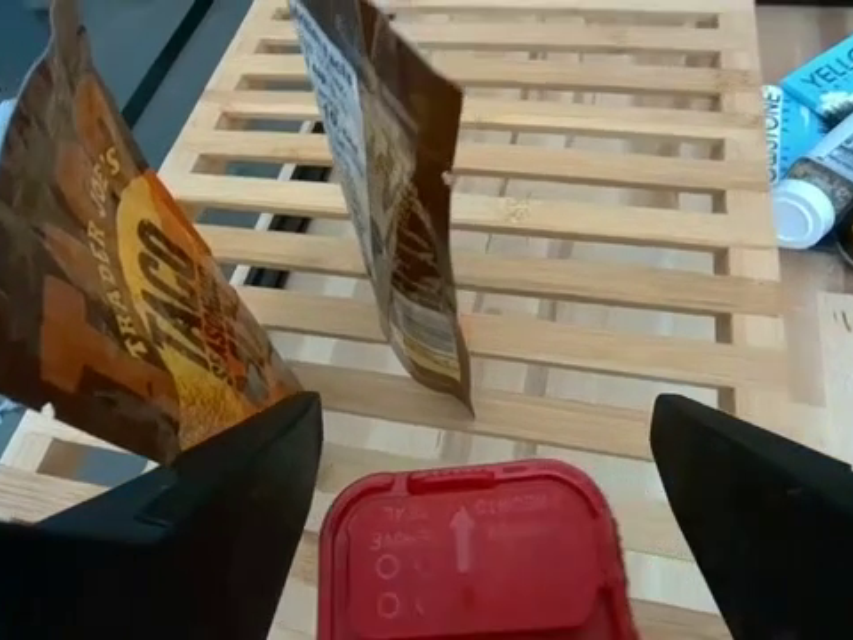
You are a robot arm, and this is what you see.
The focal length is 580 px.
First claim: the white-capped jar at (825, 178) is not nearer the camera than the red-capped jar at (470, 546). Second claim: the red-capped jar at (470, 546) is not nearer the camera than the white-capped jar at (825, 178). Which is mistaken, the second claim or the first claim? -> the second claim
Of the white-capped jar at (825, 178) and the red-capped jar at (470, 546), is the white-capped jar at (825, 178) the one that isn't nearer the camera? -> yes
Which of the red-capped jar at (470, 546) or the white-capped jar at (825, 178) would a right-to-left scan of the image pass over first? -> the white-capped jar
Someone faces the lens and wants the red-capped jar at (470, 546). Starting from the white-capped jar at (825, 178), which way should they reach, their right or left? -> right
